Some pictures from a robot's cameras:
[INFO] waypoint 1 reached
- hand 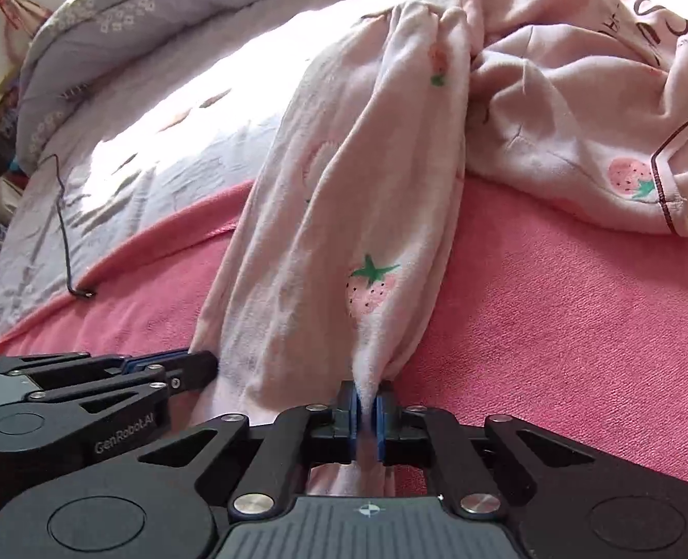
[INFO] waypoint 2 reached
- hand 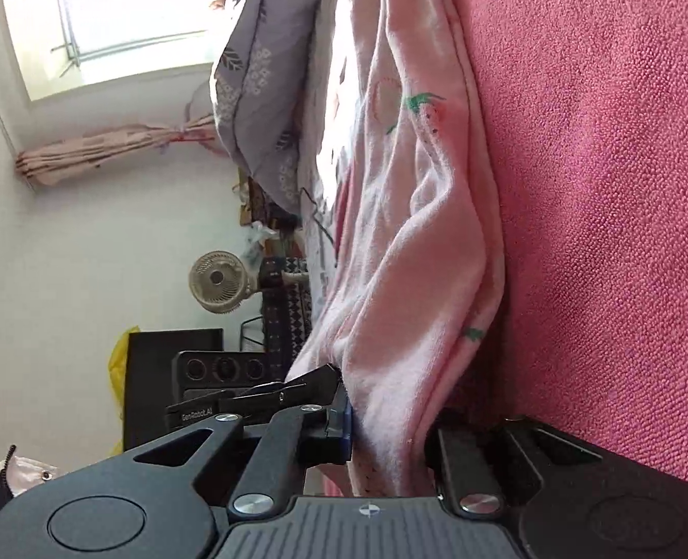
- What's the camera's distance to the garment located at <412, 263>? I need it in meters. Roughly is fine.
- about 0.11 m
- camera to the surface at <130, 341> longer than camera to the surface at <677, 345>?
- yes
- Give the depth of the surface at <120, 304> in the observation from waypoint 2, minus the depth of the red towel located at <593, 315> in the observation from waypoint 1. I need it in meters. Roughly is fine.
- 1.79 m
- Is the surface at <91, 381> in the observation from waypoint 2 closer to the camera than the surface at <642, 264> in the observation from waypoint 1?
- no
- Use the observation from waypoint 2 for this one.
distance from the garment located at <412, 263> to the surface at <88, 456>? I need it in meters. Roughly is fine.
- about 2.09 m
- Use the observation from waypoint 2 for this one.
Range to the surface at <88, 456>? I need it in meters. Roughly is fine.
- about 1.48 m
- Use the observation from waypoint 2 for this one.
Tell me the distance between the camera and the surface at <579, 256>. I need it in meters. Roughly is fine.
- about 0.09 m
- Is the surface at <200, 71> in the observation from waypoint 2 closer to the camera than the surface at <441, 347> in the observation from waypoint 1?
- no
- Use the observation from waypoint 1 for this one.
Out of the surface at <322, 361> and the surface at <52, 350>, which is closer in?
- the surface at <322, 361>
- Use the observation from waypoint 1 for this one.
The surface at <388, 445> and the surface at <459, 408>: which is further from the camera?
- the surface at <459, 408>
